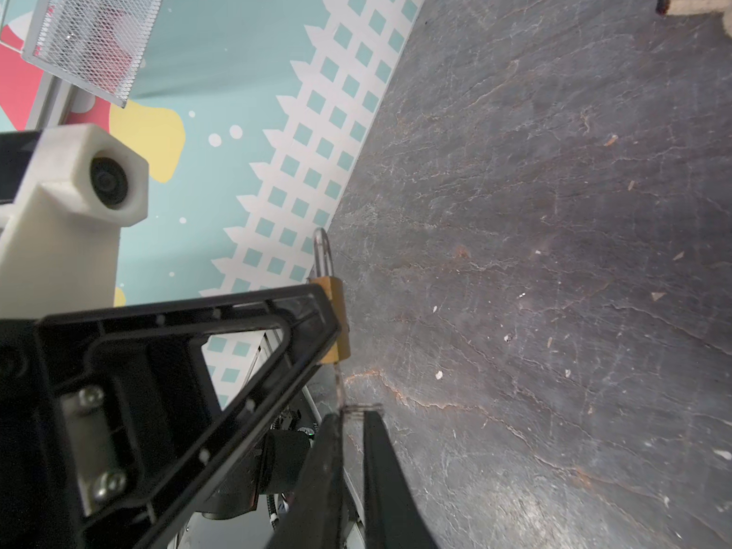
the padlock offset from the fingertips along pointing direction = 2.3 centimetres
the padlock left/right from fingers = left: 0.6 centimetres
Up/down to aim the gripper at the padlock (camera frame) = up
